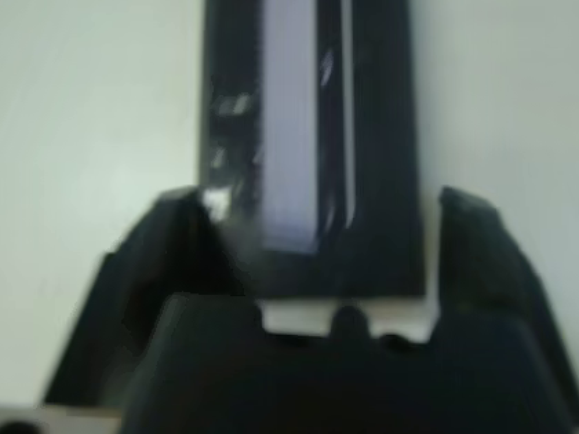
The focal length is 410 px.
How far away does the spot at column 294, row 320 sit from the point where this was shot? Somewhere near 0.111 m.
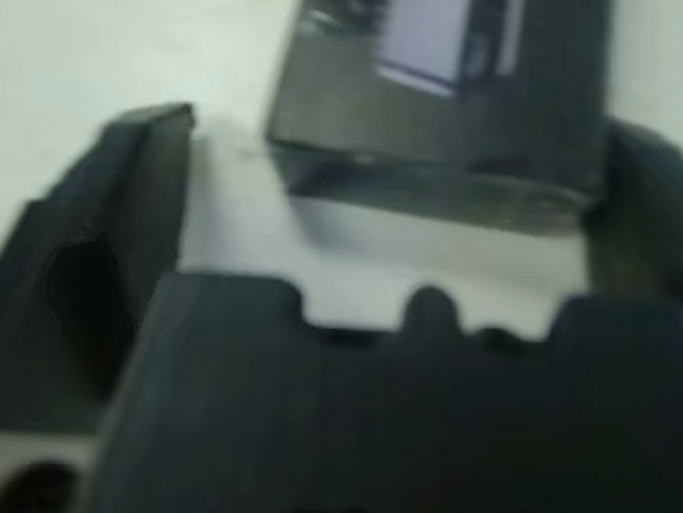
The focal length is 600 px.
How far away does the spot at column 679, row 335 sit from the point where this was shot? Somewhere near 0.055 m.
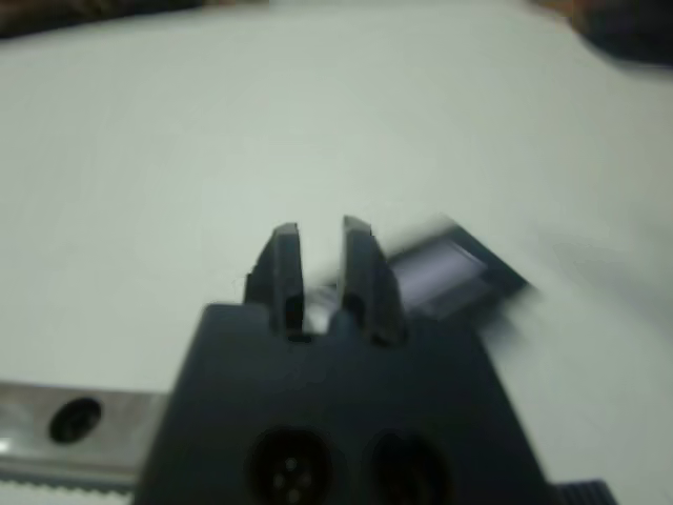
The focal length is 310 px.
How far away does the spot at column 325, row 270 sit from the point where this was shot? Somewhere near 0.180 m.
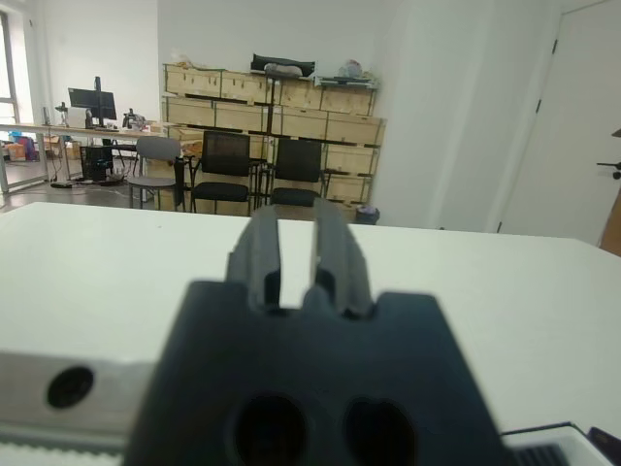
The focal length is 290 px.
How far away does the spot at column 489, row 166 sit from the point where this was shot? Somewhere near 2.377 m.
